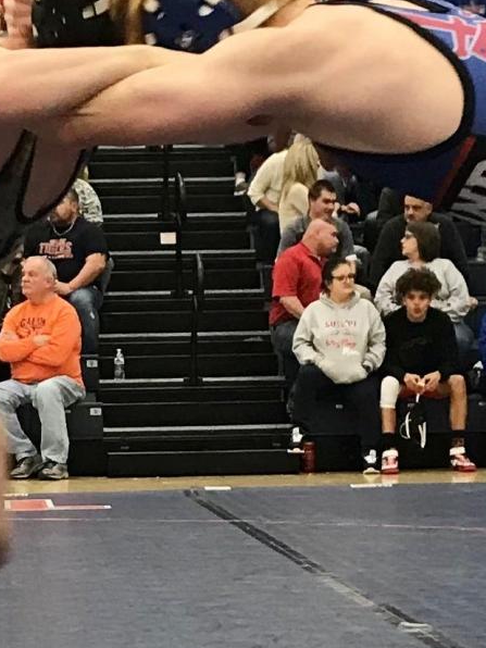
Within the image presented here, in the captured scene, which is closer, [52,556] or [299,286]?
[52,556]

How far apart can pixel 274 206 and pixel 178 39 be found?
830 centimetres

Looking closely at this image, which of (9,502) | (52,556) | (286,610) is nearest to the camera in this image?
(286,610)

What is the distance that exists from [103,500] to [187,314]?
9.62ft

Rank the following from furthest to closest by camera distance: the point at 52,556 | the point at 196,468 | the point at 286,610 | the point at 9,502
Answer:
the point at 196,468 → the point at 9,502 → the point at 52,556 → the point at 286,610

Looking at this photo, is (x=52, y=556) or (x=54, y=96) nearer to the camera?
(x=54, y=96)

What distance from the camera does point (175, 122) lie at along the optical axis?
2.40 m

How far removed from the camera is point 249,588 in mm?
5224

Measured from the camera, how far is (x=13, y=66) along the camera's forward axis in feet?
8.39

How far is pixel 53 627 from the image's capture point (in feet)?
15.3

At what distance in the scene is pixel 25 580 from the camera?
5466mm

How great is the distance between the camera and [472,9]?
505 inches

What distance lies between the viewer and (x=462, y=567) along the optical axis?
18.4ft

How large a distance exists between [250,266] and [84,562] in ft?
17.9

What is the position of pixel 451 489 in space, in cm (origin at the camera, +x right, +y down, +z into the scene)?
(90, 71, 808)

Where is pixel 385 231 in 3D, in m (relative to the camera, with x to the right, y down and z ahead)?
(0.76, -0.49, 9.94)

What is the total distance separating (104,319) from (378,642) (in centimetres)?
642

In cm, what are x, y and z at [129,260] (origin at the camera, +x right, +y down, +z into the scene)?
(-68, -38, 1122)

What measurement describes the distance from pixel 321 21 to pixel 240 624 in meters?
2.54

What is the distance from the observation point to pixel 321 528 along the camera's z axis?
6.62m

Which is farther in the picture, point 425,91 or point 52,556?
point 52,556

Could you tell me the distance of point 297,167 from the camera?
10641 millimetres

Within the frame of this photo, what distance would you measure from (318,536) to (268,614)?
5.30 feet
